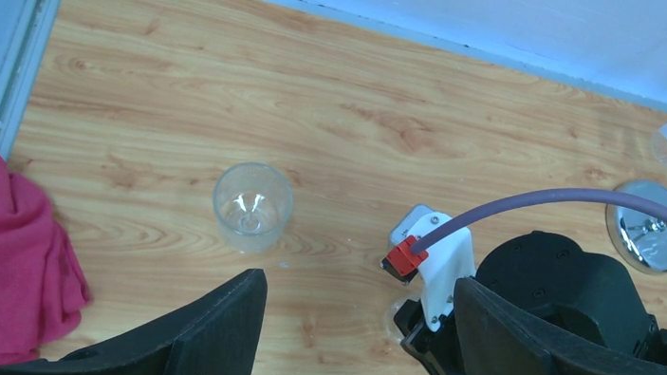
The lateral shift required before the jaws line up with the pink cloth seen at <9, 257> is 0.309 meters left.
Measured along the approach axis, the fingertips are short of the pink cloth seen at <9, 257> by 0.122 meters.
